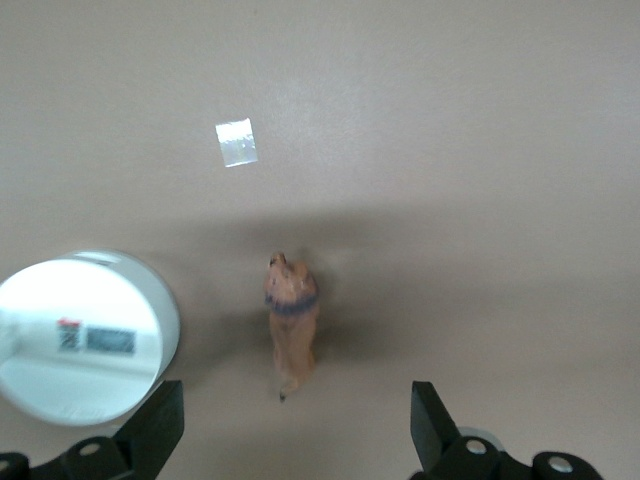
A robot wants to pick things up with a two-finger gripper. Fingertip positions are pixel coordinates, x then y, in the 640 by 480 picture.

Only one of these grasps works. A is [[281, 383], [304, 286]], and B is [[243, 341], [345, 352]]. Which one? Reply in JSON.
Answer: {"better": "B", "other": "finger_hits_object"}

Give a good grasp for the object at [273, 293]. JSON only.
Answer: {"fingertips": [[253, 304], [333, 298]]}

